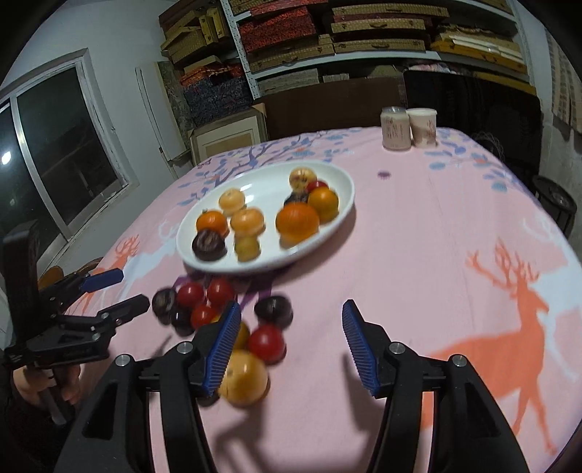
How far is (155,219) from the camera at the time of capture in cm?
43.2

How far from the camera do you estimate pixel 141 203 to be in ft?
4.008

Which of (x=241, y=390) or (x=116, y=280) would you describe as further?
(x=116, y=280)

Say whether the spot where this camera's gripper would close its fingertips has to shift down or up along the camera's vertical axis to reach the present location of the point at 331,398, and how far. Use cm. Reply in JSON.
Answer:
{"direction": "down", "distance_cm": 7.1}

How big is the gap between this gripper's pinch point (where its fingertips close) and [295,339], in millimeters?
63

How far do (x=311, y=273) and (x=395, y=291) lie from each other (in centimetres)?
8.6

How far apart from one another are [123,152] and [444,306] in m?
1.637

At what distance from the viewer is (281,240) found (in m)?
0.267

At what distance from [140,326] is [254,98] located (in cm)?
147.2

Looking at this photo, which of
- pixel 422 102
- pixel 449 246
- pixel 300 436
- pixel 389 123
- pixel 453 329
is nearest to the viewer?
pixel 300 436

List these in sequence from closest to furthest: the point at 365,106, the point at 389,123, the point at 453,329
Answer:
the point at 453,329, the point at 389,123, the point at 365,106

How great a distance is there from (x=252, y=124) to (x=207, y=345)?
145.8cm

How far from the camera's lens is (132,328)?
22.1 cm

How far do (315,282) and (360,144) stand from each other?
0.402 metres

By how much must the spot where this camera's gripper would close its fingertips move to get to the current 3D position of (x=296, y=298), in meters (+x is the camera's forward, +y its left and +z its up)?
(0.079, -0.002, -0.011)

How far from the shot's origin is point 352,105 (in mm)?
1073

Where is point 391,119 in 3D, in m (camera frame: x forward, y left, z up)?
(0.371, -0.201, 0.263)

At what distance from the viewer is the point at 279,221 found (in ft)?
0.777

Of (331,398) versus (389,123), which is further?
(389,123)

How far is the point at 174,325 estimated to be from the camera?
194mm

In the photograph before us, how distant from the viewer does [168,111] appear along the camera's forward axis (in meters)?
1.253

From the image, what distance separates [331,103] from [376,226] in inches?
46.59

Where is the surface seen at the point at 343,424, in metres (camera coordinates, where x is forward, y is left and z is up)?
(0.115, -0.035, -0.120)

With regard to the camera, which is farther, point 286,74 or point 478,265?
point 286,74

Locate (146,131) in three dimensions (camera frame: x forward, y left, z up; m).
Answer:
(1.142, 1.006, 0.802)

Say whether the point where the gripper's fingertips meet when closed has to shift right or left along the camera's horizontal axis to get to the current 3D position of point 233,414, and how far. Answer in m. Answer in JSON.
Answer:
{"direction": "left", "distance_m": 0.047}

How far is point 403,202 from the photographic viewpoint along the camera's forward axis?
0.276 meters
